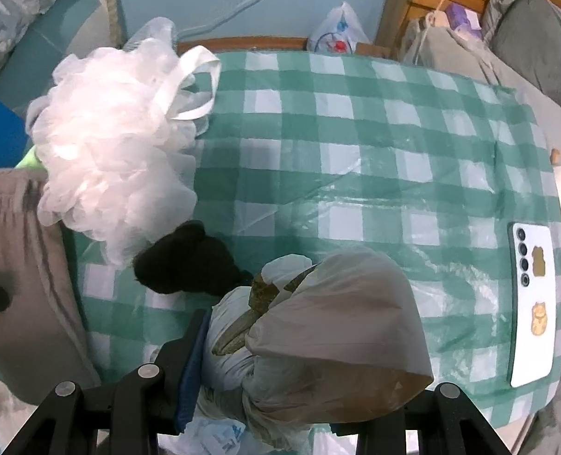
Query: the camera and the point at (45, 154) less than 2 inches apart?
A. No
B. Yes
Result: A
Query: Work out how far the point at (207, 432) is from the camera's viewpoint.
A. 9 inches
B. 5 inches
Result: B
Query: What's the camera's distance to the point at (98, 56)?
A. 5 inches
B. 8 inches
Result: A
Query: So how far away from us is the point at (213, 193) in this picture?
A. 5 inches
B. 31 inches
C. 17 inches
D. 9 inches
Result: D
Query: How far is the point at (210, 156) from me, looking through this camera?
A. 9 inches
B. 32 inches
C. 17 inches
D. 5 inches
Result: A
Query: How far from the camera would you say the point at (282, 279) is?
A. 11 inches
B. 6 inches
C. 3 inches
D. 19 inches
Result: C
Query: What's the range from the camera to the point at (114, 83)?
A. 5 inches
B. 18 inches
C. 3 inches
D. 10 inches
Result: A
